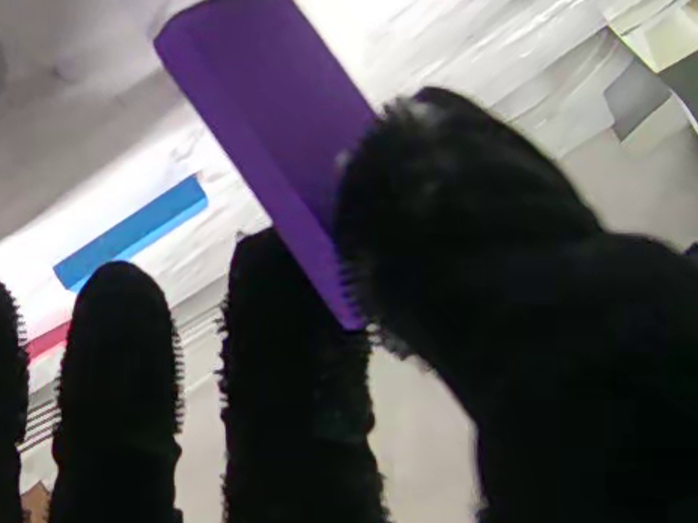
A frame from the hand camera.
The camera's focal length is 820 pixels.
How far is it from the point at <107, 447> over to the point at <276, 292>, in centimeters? 2.9 centimeters.
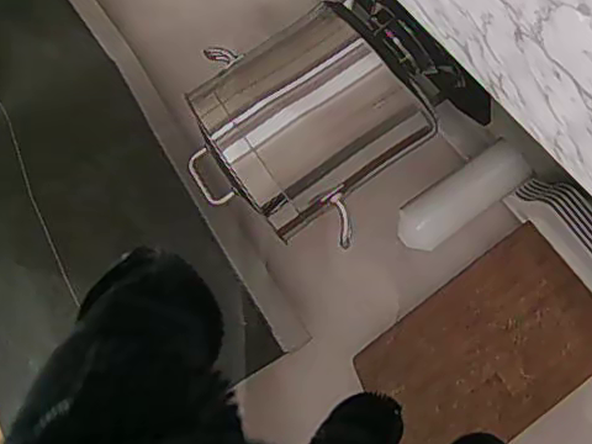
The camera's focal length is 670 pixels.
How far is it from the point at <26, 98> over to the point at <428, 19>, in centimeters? 57.7 centimeters.
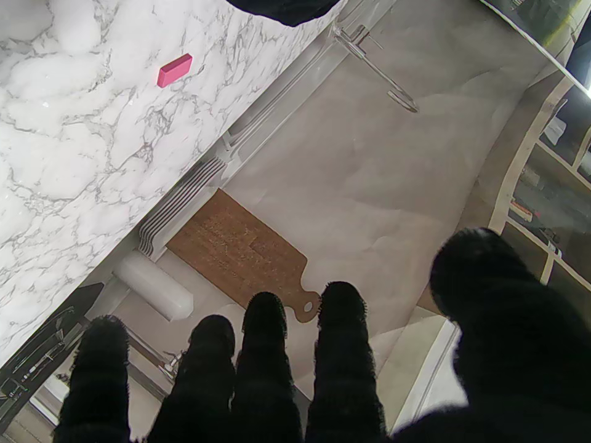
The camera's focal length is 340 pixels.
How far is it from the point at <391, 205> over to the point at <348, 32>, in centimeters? 48.2 centimeters.
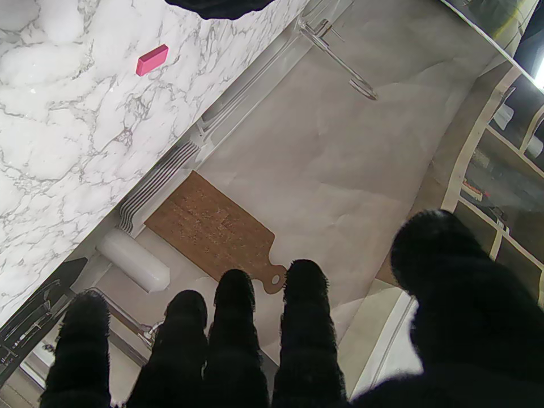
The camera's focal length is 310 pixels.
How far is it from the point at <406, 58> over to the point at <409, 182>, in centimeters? 40.5 centimeters.
